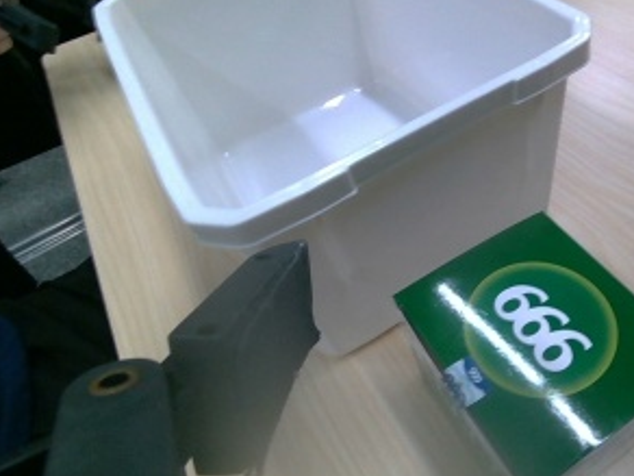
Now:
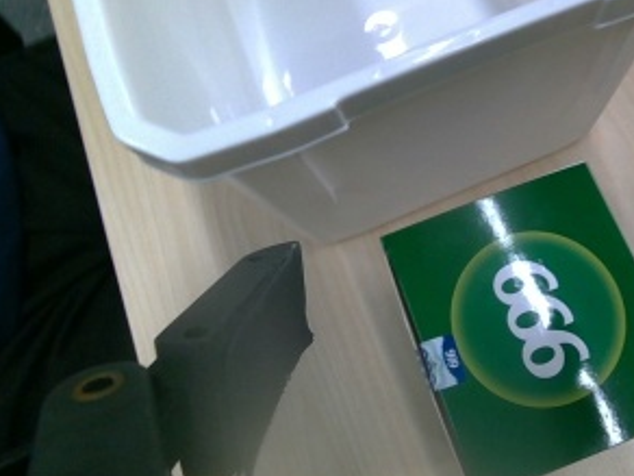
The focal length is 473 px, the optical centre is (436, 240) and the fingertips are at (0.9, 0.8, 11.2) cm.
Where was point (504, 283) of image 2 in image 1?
[504, 305]
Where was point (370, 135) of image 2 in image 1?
[373, 206]
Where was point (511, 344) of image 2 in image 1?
[523, 350]
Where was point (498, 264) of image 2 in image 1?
[495, 292]
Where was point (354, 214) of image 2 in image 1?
[365, 305]
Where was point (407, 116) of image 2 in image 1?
[399, 190]
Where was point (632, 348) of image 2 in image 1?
[624, 351]
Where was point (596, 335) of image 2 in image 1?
[592, 331]
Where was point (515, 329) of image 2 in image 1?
[523, 338]
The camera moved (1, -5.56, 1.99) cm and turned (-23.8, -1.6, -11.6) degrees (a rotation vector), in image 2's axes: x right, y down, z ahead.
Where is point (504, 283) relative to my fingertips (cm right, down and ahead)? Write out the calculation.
In image 1: (504, 305)
Lens distortion: small
With the camera's turn undone = (504, 305) rotated by (23.8, 1.6, 11.6) degrees = (525, 120)
Parallax in y = 120 - 283 = -163 px
Pixels from centre = 120 - 240 = -120 px
Depth = (focal length * move down - pixels from centre * move ahead) / parallax = (473 * (-5.56) - (-120) * 1.99) / (-163) = (-2629.88 - (-238.8)) / (-163) = -2391.08 / (-163) = 14.7 cm
Right of the camera = (x - centre x) * depth / focal length = (504 - 436) * 14.7 / 473 = 2.1 cm
Down from the camera = (y - centre y) * depth / focal length = (283 - 240) * 14.7 / 473 = 1.3 cm
From the fingertips = (right, down, depth) - fingertips = (2.1, 1.3, 14.7) - (0.9, 0.8, 11.2) = (1.2, 0.5, 3.5) cm
Between the fingers? no
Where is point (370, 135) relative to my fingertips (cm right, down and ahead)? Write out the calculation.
In image 1: (373, 206)
Lens distortion: small
With the camera's turn undone = (373, 206) rotated by (23.8, 1.6, 11.6) degrees = (410, -22)
Parallax in y = -22 - 135 = -157 px
Pixels from centre = -22 - 240 = -262 px
Depth = (focal length * move down - pixels from centre * move ahead) / parallax = (473 * (-5.56) - (-262) * 1.99) / (-157) = (-2629.88 - (-521.38)) / (-157) = -2108.5 / (-157) = 13.4 cm
Right of the camera = (x - centre x) * depth / focal length = (370 - 436) * 13.4 / 473 = -1.9 cm
Down from the camera = (y - centre y) * depth / focal length = (135 - 240) * 13.4 / 473 = -3.0 cm
From the fingertips = (right, down, depth) - fingertips = (-1.9, -3.0, 13.4) - (0.9, 0.8, 11.2) = (-2.8, -3.8, 2.2) cm
Between the fingers? no
